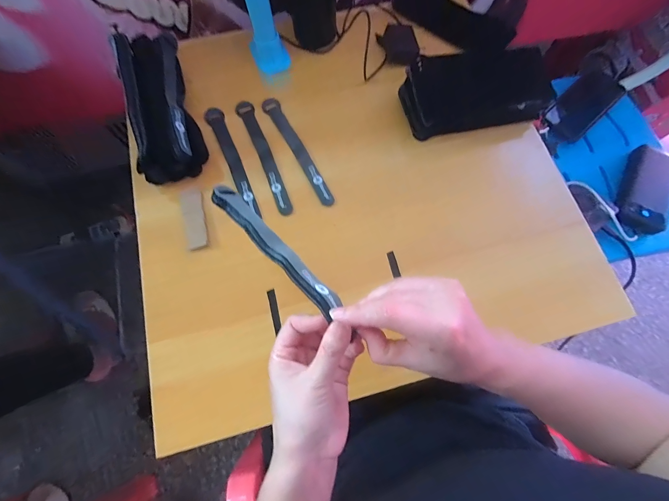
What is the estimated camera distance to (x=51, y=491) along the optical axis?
76.1 centimetres

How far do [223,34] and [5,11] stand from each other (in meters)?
0.35

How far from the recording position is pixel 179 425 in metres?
0.35

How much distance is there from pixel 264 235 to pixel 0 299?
917 millimetres

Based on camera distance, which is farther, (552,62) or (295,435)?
(552,62)

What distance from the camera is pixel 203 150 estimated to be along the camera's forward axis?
1.414 ft

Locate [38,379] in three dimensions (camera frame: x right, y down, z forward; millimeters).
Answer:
(-778, 338, 812)

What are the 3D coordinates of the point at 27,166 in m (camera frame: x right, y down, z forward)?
(-0.823, -0.227, 0.828)

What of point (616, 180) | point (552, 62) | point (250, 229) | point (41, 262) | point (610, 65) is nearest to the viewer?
point (250, 229)

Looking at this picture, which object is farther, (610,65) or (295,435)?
(610,65)

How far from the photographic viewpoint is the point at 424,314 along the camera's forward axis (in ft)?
0.65

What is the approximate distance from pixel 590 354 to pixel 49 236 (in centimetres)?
159.7

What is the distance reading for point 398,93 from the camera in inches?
18.76

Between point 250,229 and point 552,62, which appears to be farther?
point 552,62

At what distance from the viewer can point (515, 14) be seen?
2.211ft

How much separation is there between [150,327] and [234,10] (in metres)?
0.57

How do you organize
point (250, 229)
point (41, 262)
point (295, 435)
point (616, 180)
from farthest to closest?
point (41, 262)
point (616, 180)
point (250, 229)
point (295, 435)

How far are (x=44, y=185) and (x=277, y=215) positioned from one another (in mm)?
860

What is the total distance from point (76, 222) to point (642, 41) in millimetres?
1727

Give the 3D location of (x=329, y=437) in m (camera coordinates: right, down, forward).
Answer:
(-0.004, 0.141, 0.231)

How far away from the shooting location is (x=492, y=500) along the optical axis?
0.696ft

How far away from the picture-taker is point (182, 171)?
1.398ft

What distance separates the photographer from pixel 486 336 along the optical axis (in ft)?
0.72
